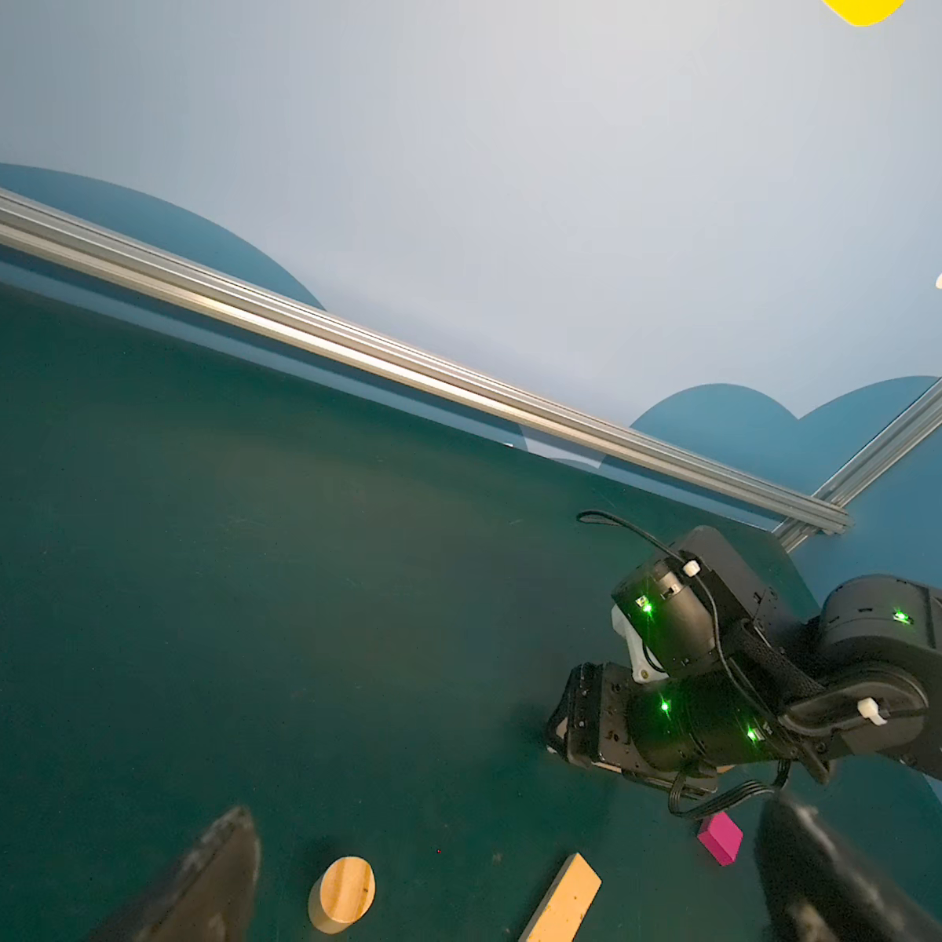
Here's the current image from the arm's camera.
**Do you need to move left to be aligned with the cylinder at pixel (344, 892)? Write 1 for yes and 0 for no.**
1

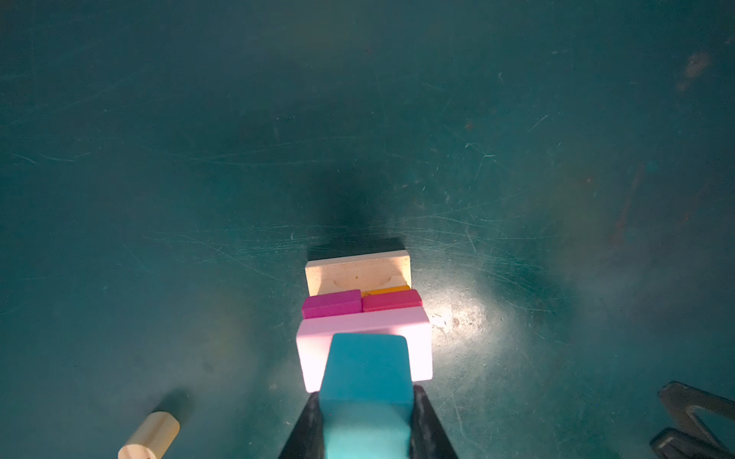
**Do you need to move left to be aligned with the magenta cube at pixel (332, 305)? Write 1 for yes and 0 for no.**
1

